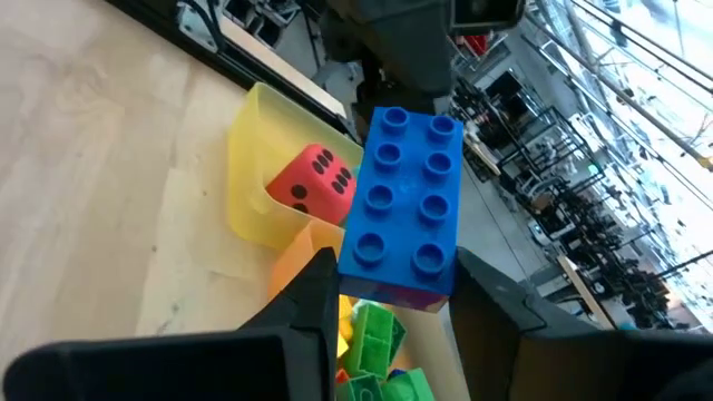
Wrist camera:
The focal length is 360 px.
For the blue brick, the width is 31 mm.
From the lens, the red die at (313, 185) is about 356 mm away.
